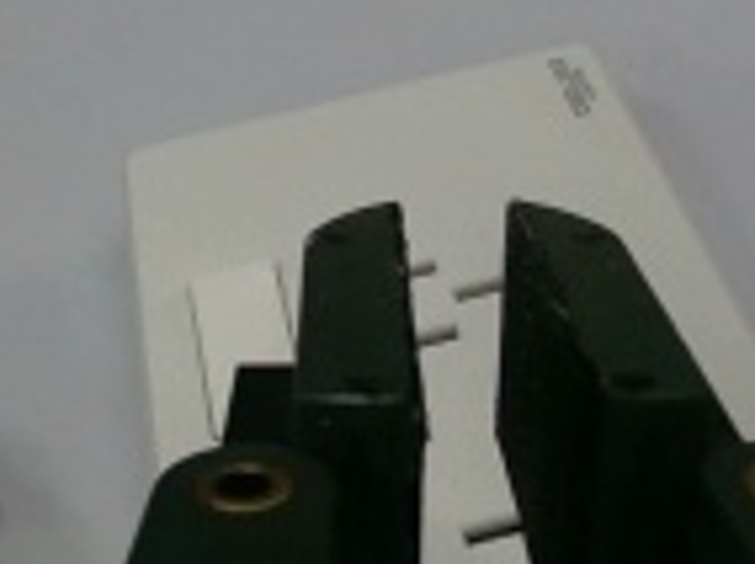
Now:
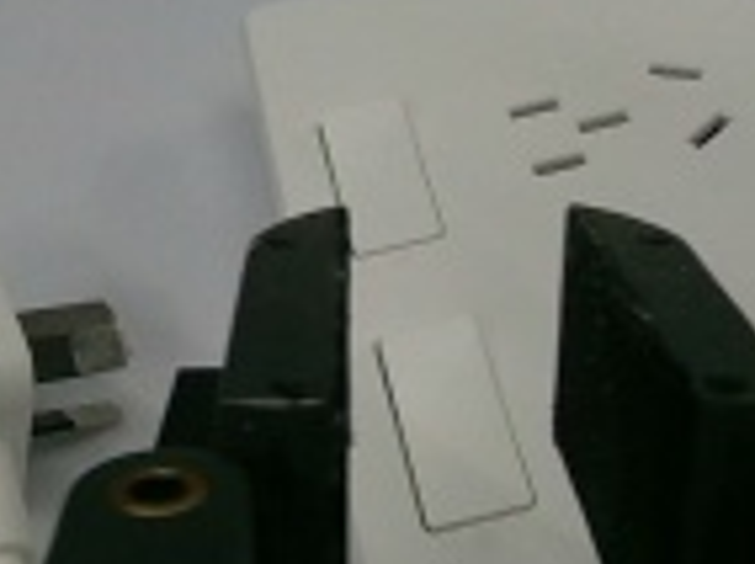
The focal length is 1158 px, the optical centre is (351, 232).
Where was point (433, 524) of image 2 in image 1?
out of view
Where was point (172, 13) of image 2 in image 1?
[71, 133]
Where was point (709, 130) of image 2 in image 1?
hidden
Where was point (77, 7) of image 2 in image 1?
out of view
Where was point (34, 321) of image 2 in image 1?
out of view
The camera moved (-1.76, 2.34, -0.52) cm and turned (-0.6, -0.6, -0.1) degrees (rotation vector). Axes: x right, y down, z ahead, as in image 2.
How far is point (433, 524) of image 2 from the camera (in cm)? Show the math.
Same point in image 1: out of view, so can't triangulate
Depth by eye ≈ 13.7 cm
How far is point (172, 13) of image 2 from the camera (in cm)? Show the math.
Same point in image 1: (71, 133)
Lens distortion: small
With the camera's turn undone = (71, 133) rotated by (0.6, 0.6, 0.1) degrees = (84, 121)
Disparity in y = 121 - 13 = 108 px
Pixels from centre = 121 - 232 = -111 px
Depth = (focal length × move down - pixels from centre × move ahead) / disparity = (1158 × 2.34 - (-111) × (-0.52)) / 108 = (2709.72 - 57.72) / 108 = 2652 / 108 = 24.6 cm
